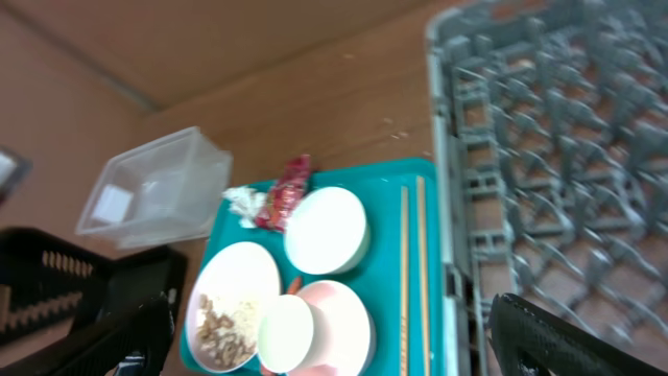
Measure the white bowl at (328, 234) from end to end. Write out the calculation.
Actual size ≈ 11.6 cm
Edge pixels: (327, 187), (327, 273)
Size in pixels = 273 - 187 = 86 px
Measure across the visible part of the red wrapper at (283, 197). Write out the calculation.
Actual size ≈ 13.0 cm
Edge pixels: (267, 228), (307, 155)
Size in pixels = √((307 - 267)² + (228 - 155)²) = 83 px
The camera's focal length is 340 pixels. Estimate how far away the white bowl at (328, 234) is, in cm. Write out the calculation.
Distance = focal length × actual size / size in pixels = 340 × 11.6 / 86 = 45.9 cm
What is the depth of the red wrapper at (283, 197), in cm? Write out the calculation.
Distance = focal length × actual size / size in pixels = 340 × 13.0 / 83 = 53.3 cm
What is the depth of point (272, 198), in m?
0.543
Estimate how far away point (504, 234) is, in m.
0.358
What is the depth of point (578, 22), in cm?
40.9
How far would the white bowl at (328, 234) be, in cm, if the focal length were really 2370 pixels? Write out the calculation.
Distance = focal length × actual size / size in pixels = 2370 × 11.6 / 86 = 319.7 cm
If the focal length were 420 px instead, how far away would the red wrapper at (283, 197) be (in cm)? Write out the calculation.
Distance = focal length × actual size / size in pixels = 420 × 13.0 / 83 = 65.8 cm
